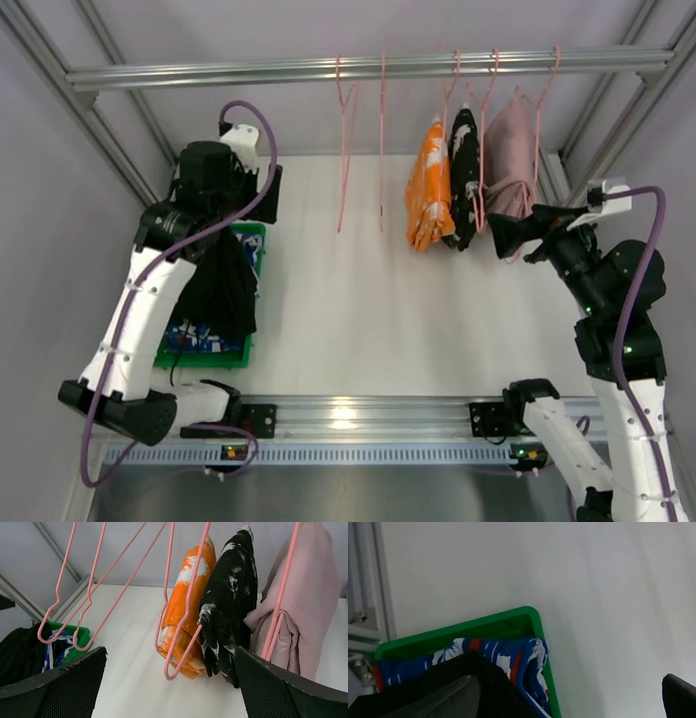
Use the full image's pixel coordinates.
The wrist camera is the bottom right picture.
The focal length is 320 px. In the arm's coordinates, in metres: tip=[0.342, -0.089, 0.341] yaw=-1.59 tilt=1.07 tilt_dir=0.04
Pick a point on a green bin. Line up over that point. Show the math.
Green bin: pixel (464, 629)
Spot straight below the gripper: (594, 696)
Offset right in the picture ≈ -0.178 m
Offset up in the picture ≈ 0.091 m
Picture right, in the arm's axes = (cos(yaw), sin(yaw)) = (cos(-1.59), sin(-1.59)) = (-0.019, -1.000)
Picture up, in the arm's axes = (-sin(yaw), cos(yaw)) = (1.000, -0.019)
Move = offset right × picture right + offset up × picture up = -0.178 × (-0.019, -1.000) + 0.091 × (1.000, -0.019) = (0.094, 0.176) m
Goal = tip + move = (0.342, -0.089) + (0.094, 0.176) = (0.436, 0.087) m
Length of the move = √(0.094² + 0.176²) = 0.200 m
Lined up before the move (within 0.02 m)? 0.200 ≥ 0.02, so no
